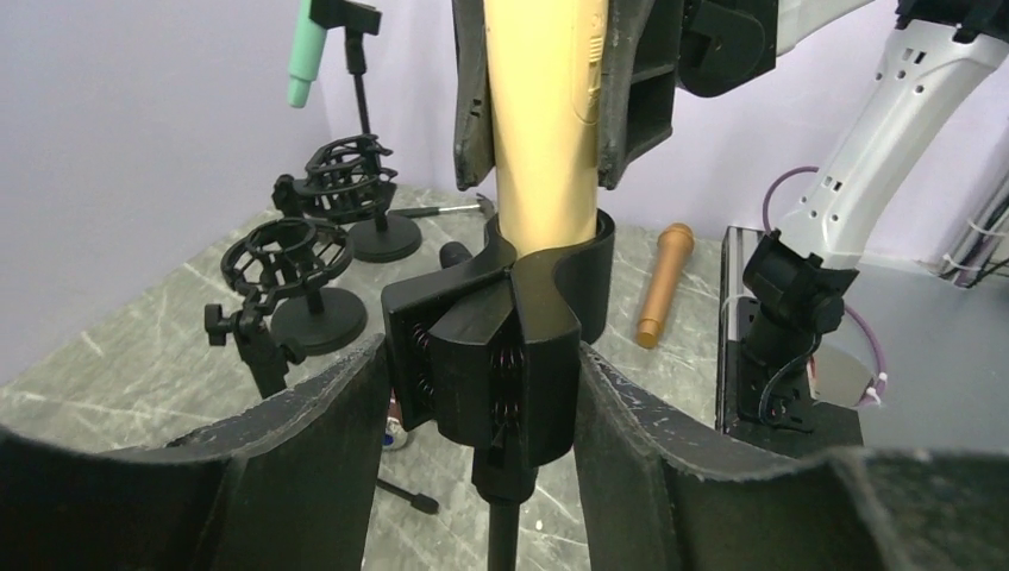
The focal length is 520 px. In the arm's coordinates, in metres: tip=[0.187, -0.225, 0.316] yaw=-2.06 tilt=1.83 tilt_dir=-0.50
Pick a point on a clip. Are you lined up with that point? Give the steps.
Clip: at (500, 309)
Spot straight below the gripper: (482, 349)
Offset right in the picture: about 0.005 m
Offset up in the picture: about -0.004 m
Picture right, in the arm's axes = (cos(yaw), sin(yaw)) = (cos(-2.06), sin(-2.06)) = (-0.470, -0.883)
Picture up, in the arm's axes = (-sin(yaw), cos(yaw)) = (0.883, -0.470)
Move = offset right * picture right + offset up * picture up = 0.005 * (-0.470, -0.883) + (-0.004) * (0.883, -0.470) = (-0.006, -0.003) m
Goal = tip + move = (0.187, -0.225) + (-0.006, -0.003) = (0.181, -0.228) m
Distance to move = sqrt((-0.006)^2 + (-0.003)^2) = 0.007 m
Lined up (within 0.02 m)? 0.007 < 0.02, so yes
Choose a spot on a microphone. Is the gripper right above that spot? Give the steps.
Microphone: at (545, 131)
Spot straight below the gripper: (482, 349)
Offset right in the picture: about 0.018 m
Offset up in the picture: about 0.029 m
Picture right, in the arm's axes = (cos(yaw), sin(yaw)) = (cos(-2.06), sin(-2.06)) = (-0.470, -0.883)
Picture up, in the arm's axes = (-sin(yaw), cos(yaw)) = (0.883, -0.470)
Move = offset right * picture right + offset up * picture up = 0.018 * (-0.470, -0.883) + 0.029 * (0.883, -0.470) = (0.017, -0.030) m
Goal = tip + move = (0.187, -0.225) + (0.017, -0.030) = (0.204, -0.255) m
Distance to move = sqrt(0.017^2 + (-0.030)^2) = 0.034 m
Lined up (within 0.02 m)? 0.034 >= 0.02, so no
